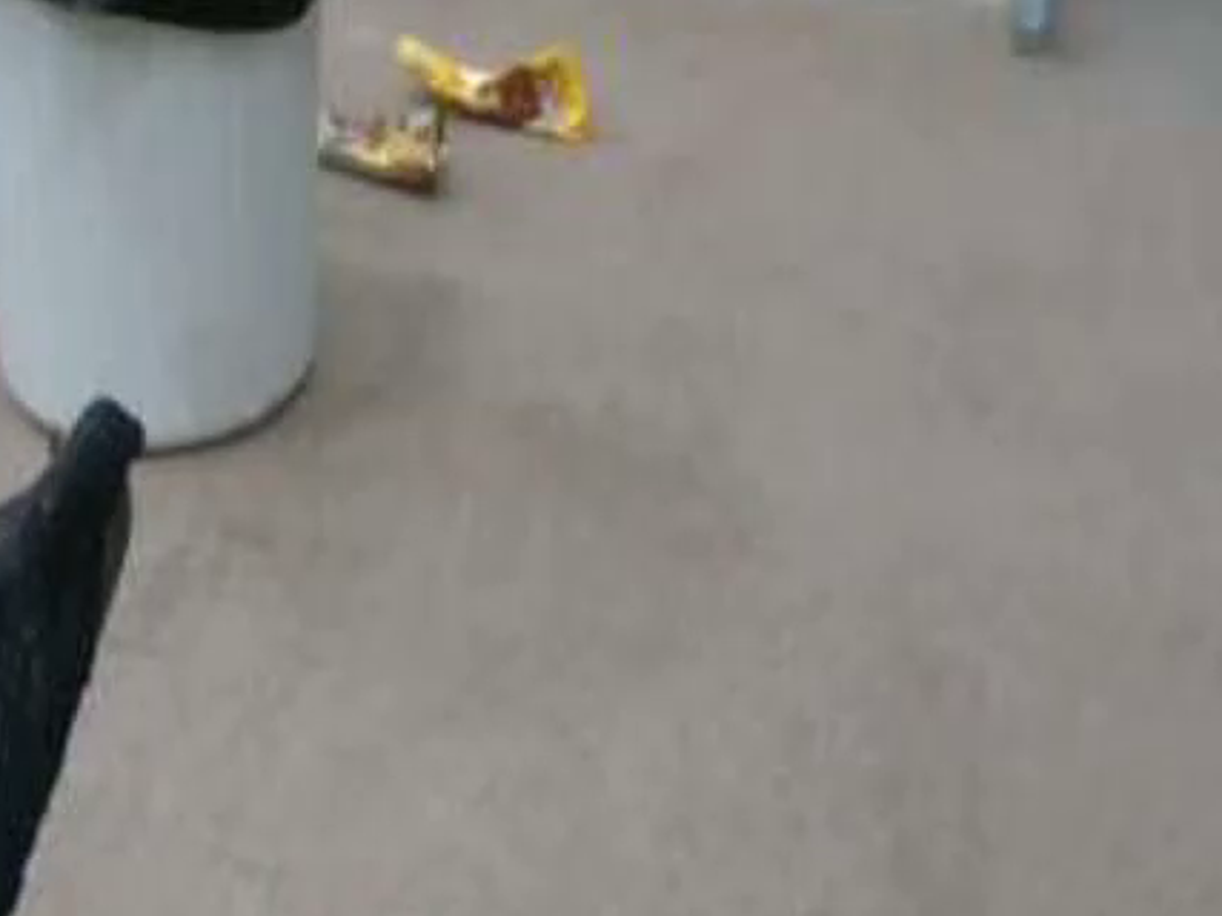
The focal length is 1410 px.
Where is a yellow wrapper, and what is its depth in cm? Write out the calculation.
Position in the image: (536, 95)
Edge pixels: (426, 87), (589, 93)
Size in pixels = √((589 − 426)² + (93 − 87)²) = 163 px
Actual size ≈ 15.2 cm
Depth = focal length × actual size / size in pixels = 1410 × 15.2 / 163 = 131.5 cm
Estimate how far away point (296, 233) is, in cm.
85.3
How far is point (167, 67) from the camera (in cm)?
74.5
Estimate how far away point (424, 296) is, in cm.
101.9
